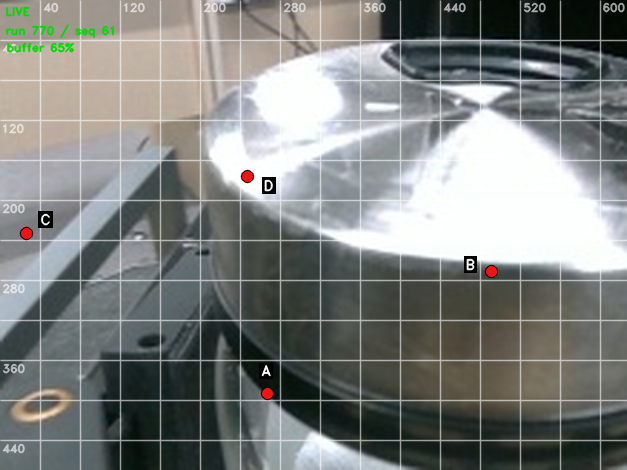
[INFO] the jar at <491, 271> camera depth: 5 cm
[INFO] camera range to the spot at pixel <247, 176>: 6 cm
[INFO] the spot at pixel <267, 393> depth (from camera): 7 cm
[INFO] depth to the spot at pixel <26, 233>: 172 cm
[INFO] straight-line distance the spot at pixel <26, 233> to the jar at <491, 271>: 183 cm
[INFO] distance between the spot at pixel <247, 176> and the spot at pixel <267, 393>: 2 cm
